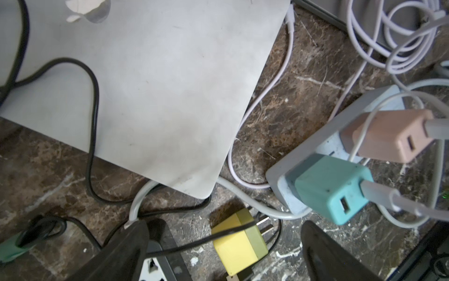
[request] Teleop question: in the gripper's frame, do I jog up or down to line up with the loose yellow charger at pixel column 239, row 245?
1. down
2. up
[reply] 1.
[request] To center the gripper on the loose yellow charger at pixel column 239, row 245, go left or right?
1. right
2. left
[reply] 1.
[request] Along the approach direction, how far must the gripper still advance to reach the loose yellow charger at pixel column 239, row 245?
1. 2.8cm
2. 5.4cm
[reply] 1.
